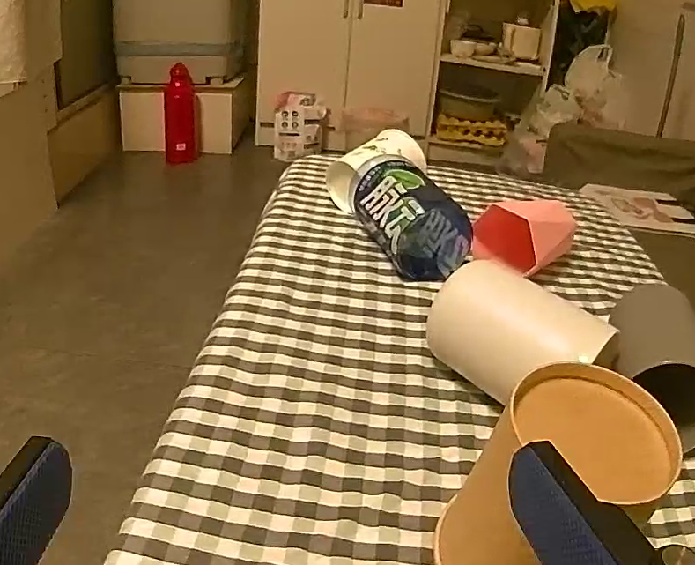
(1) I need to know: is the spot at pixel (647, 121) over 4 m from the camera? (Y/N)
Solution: N
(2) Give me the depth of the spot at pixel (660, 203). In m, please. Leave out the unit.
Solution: 1.22
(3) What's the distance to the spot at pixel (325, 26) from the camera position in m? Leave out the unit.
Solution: 1.95
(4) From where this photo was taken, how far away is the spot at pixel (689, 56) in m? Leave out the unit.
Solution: 1.50
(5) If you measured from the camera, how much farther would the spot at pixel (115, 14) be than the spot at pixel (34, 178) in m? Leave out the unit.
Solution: 0.39
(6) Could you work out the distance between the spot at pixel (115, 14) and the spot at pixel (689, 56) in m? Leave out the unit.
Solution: 2.13
